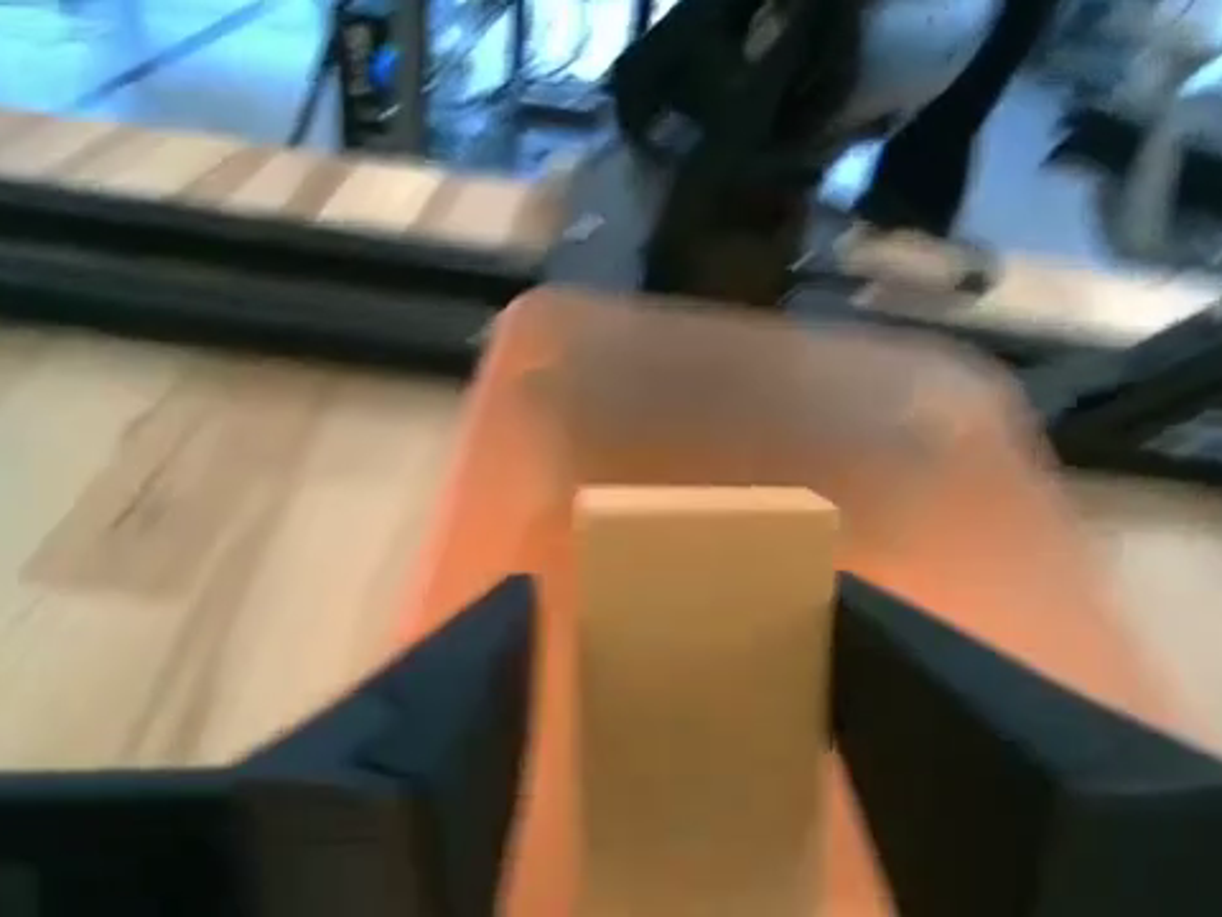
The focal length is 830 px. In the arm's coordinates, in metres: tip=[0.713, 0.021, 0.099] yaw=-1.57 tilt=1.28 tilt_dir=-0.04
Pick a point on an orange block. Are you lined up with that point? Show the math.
Orange block: pixel (709, 673)
Going straight down, the gripper lands at: (672, 610)
Offset right in the image ≈ 0.002 m
Offset up in the image ≈ -0.016 m
Image right, in the arm's axes = (cos(yaw), sin(yaw)) = (cos(-1.57), sin(-1.57)) = (0.001, -1.000)
Image up, in the arm's axes = (-sin(yaw), cos(yaw)) = (1.000, 0.001)
Move = offset right · image right + offset up · image up = 0.002 · (0.001, -1.000) + (-0.016) · (1.000, 0.001) = (-0.016, -0.002) m
Goal = tip + move = (0.713, 0.021) + (-0.016, -0.002) = (0.697, 0.019) m
Distance to move = √((-0.016)² + (-0.002)²) = 0.016 m
Lined up (within 0.02 m)? 0.016 < 0.02, so yes
